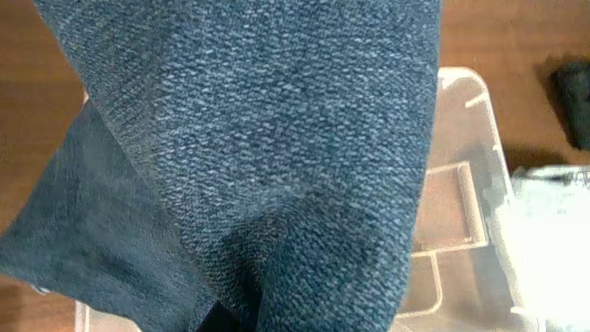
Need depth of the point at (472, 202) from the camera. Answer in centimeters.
approximately 38.5 cm
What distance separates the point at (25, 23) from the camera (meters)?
approximately 0.437 m
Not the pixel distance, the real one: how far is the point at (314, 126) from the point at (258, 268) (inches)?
approximately 1.2 in
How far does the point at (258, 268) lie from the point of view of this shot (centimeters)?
approximately 7.2 cm
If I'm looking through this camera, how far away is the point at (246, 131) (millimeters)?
approximately 68 mm
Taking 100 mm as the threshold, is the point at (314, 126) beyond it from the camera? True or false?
false
